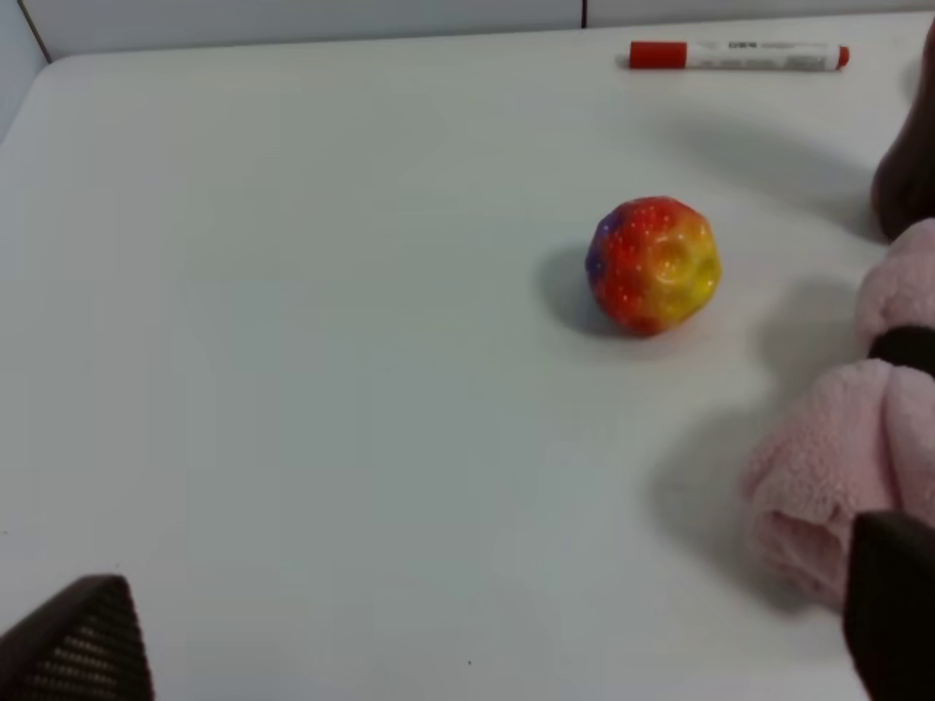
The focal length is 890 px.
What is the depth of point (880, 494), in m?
0.340
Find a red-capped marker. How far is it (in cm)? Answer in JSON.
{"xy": [738, 56], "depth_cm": 61.3}
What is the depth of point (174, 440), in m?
0.437
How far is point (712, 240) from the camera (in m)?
0.443
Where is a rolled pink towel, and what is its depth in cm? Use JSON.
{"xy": [840, 473], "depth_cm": 34.5}
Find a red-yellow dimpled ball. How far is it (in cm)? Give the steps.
Location: (653, 266)
Opposite edges: (632, 202), (674, 328)
Size in the image = sqrt((674 - 632)^2 + (328 - 202)^2) = 133 px
Real size ≈ 6.7 cm
Distance = focal length * real size / size in the image = 890 * 6.7 / 133 = 44.8 cm
